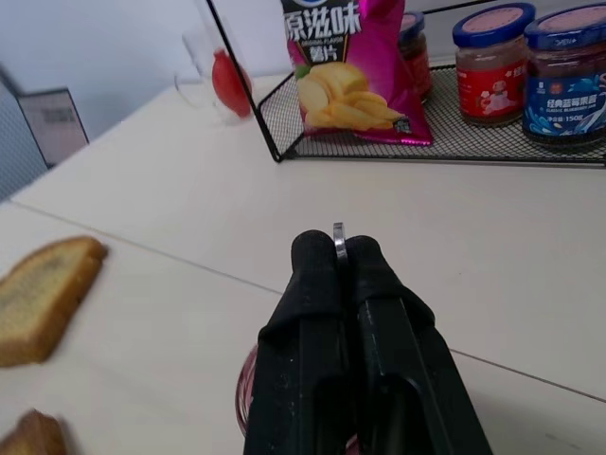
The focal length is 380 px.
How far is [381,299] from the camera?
0.229ft

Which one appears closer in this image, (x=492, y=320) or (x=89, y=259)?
(x=492, y=320)

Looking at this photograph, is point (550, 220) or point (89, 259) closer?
point (550, 220)

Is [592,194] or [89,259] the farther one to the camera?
[89,259]

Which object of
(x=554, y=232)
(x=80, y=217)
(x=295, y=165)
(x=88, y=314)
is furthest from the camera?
(x=80, y=217)

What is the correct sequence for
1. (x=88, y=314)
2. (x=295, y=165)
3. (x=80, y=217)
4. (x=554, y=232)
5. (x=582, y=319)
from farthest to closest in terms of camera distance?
(x=80, y=217)
(x=295, y=165)
(x=88, y=314)
(x=554, y=232)
(x=582, y=319)

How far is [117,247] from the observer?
0.387m

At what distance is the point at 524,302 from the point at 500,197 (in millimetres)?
91

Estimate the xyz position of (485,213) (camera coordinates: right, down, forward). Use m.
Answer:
(0.132, -0.010, 0.259)

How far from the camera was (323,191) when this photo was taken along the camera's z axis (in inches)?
13.42

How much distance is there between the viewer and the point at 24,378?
0.284m

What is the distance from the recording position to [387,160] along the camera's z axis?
1.123 feet

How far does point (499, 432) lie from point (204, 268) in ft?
0.768

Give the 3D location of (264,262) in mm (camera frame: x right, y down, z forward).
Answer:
(-26, 27, 295)

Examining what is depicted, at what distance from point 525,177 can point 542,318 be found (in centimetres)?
12.1

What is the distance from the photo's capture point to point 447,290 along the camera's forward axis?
0.224 metres

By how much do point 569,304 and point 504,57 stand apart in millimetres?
197

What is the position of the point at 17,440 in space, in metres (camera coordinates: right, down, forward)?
(-0.166, 0.126, 0.218)

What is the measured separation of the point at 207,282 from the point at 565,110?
290 mm

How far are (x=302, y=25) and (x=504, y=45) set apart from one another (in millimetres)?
158

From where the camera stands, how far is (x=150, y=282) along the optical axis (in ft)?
1.062

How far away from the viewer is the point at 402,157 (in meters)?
0.332

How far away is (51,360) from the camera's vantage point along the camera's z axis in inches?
11.37
